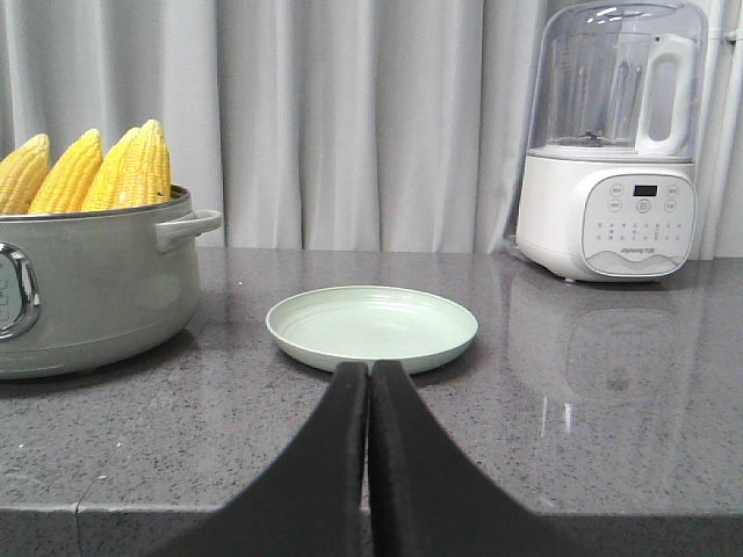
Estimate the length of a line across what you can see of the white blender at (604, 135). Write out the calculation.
Physical size ≈ 23.4 cm
Edges: (530, 127), (700, 147)
Apparent size = √((700 − 530)² + (147 − 127)²) = 171 px
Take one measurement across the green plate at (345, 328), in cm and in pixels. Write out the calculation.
Physical size ≈ 19.2 cm
Edges: (266, 326), (476, 332)
Apparent size = √((476 − 266)² + (332 − 326)²) = 210 px
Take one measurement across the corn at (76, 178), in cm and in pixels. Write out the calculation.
Physical size ≈ 4.0 cm
Edges: (54, 166), (89, 186)
Apparent size = √((89 − 54)² + (186 − 166)²) = 40 px
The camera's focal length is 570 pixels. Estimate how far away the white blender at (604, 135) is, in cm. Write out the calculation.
Depth = focal length × physical size ÷ apparent size = 570 × 23.4 ÷ 171 = 78.0 cm
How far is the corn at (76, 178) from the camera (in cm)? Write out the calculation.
Depth = focal length × physical size ÷ apparent size = 570 × 4.0 ÷ 40 = 57.0 cm
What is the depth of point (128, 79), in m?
0.88
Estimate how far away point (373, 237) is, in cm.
94.9
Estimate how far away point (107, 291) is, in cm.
44.5
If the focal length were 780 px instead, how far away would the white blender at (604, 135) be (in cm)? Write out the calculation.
Depth = focal length × physical size ÷ apparent size = 780 × 23.4 ÷ 171 = 106.7 cm
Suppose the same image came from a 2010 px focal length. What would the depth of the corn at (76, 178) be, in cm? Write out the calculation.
Depth = focal length × physical size ÷ apparent size = 2010 × 4.0 ÷ 40 = 201.0 cm
